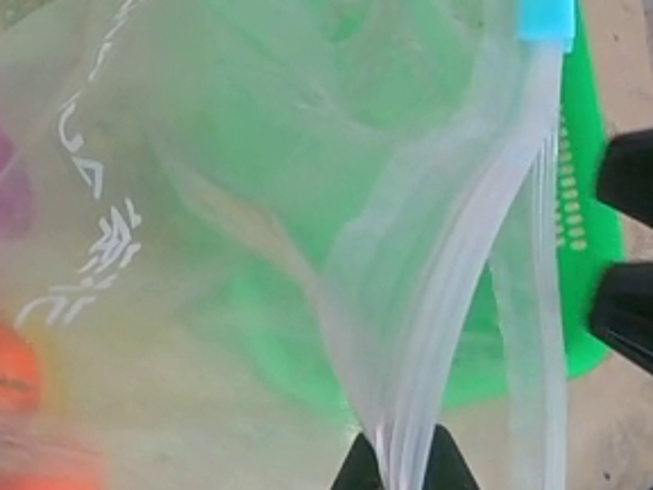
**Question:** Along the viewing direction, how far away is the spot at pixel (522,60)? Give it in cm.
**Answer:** 13.2 cm from the camera.

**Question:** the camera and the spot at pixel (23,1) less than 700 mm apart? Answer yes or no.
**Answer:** yes

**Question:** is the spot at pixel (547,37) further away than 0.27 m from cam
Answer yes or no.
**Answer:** no

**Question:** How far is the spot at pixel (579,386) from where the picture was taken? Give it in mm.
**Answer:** 606 mm or so.

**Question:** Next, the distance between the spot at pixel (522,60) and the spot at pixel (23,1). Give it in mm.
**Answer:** About 317 mm, straight-line.

